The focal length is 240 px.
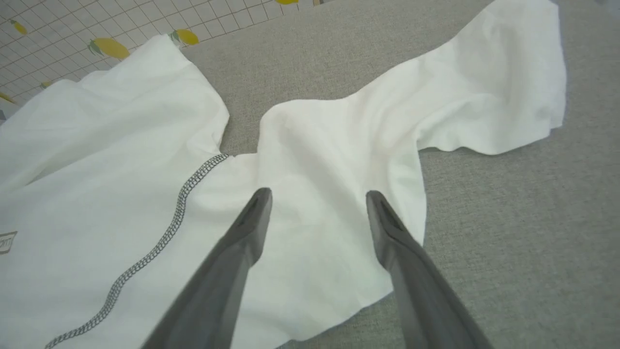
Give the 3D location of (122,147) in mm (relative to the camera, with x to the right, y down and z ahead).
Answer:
(-179, -25, 223)

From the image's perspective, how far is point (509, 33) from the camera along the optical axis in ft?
0.537

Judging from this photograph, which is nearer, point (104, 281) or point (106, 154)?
point (104, 281)

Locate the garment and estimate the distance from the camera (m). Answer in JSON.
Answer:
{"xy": [120, 160], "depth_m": 0.218}

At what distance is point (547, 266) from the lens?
0.408ft

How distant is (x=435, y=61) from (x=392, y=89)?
0.159ft

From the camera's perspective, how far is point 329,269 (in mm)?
142

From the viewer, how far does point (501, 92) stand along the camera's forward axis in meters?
0.165

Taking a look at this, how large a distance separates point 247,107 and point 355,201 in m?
0.136

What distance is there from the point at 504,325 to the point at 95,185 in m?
0.317

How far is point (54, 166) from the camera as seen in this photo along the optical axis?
0.230 meters

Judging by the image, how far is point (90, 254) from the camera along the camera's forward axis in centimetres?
18.1

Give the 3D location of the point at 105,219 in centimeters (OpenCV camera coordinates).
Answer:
(-17.0, 3.8, 19.3)

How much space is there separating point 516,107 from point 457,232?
93 millimetres

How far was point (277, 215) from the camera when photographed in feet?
0.531

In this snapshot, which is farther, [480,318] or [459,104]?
[459,104]

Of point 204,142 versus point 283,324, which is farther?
point 204,142

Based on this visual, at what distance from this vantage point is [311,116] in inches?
6.90
